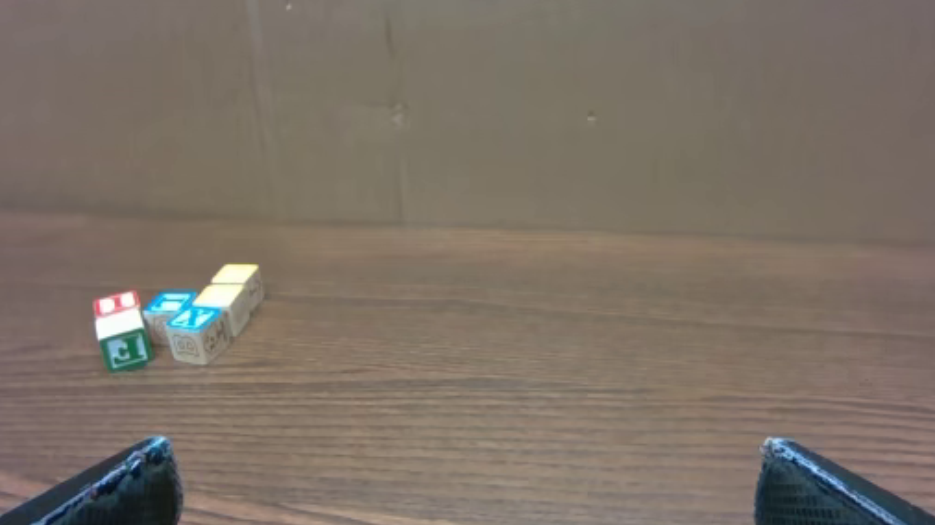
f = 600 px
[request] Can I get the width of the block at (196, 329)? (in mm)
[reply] about 37 millimeters
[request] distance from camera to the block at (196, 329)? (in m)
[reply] about 0.420 meters
